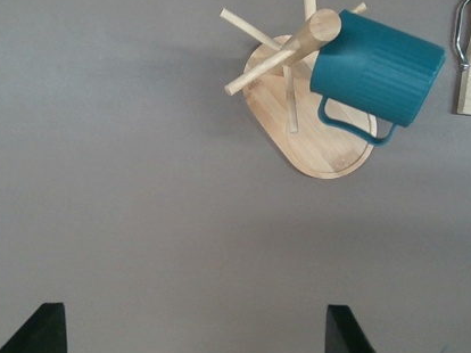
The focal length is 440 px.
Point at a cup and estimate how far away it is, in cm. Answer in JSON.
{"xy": [377, 68], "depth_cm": 36.1}
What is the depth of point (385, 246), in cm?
64.8
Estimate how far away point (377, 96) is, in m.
0.37
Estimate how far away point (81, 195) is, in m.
0.63
